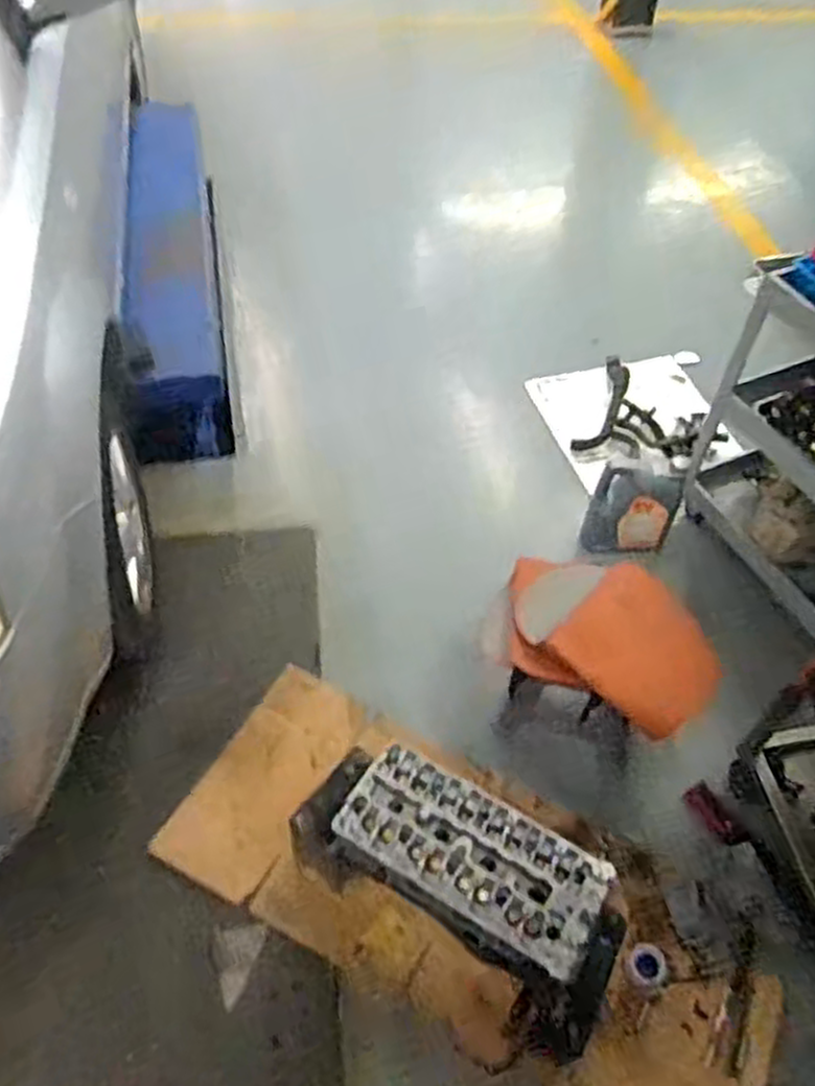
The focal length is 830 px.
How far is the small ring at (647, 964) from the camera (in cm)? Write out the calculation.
Endpoints: (648, 943), (648, 989)
Real span ≈ 9.0 cm
Apparent span = 989 - 943 = 46 px
Distance from the camera = focal length · real span / apparent span = 830 · 9.0 / 46 = 162.4 cm
